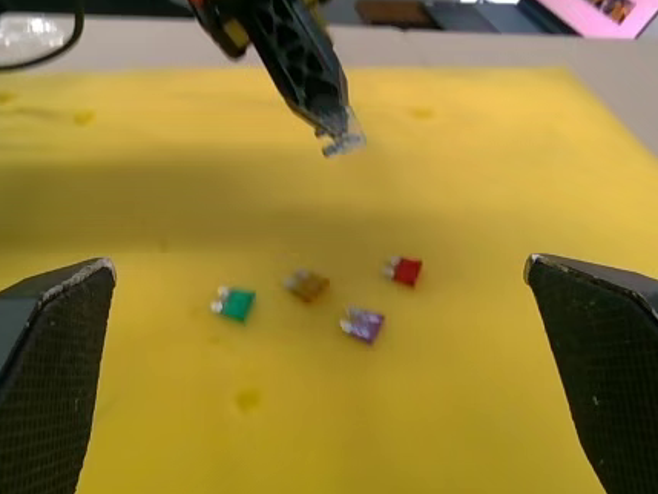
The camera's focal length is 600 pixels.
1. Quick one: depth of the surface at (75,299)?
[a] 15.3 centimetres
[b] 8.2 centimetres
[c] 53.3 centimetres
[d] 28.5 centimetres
b
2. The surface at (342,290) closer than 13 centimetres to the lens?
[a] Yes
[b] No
b
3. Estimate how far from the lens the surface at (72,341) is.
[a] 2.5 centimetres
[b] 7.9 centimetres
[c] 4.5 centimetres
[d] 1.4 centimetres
b
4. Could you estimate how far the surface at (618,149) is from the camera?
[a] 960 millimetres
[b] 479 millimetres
b
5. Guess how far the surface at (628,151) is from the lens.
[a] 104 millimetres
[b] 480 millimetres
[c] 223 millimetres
b
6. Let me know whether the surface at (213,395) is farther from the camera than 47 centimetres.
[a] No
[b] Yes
a
